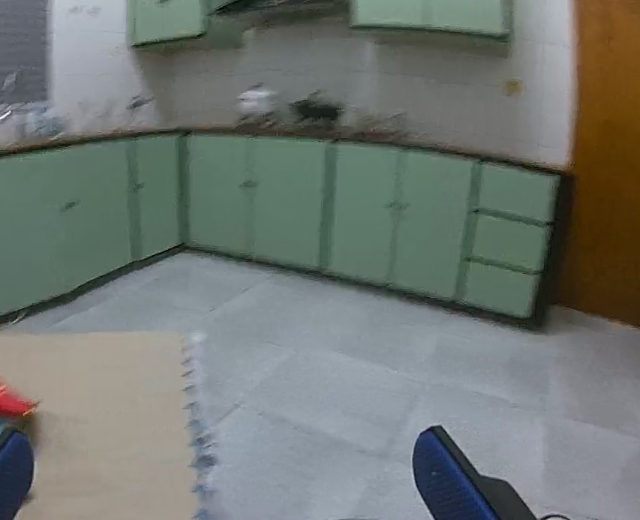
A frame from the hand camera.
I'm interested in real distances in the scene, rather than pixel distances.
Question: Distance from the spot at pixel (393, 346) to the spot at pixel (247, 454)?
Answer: approximately 0.85 m

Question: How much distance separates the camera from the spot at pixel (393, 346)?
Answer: approximately 1.83 m

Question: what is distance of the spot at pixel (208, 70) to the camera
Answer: approximately 2.96 m

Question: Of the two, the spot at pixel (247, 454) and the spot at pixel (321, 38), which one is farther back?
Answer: the spot at pixel (321, 38)

